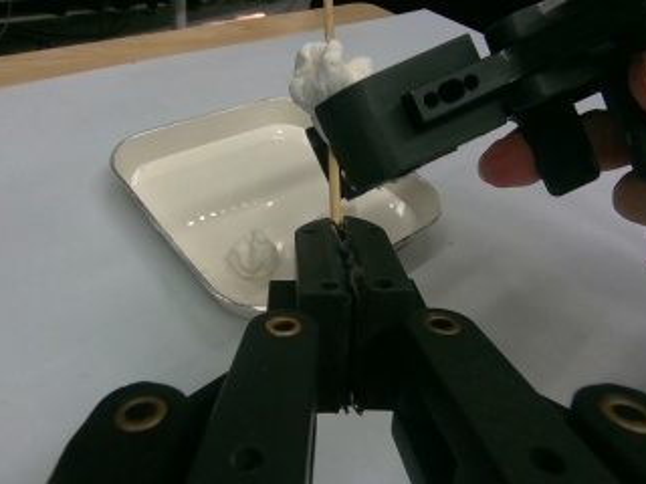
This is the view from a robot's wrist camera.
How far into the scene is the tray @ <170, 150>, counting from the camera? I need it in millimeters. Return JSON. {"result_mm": 271}
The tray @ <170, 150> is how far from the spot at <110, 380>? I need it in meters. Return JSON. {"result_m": 0.153}
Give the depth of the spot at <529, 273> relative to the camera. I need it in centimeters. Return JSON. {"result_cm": 25.6}
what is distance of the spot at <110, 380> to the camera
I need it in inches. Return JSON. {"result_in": 6.7}
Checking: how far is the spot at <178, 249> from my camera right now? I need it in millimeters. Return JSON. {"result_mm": 201}
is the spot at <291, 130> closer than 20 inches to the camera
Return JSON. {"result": true}
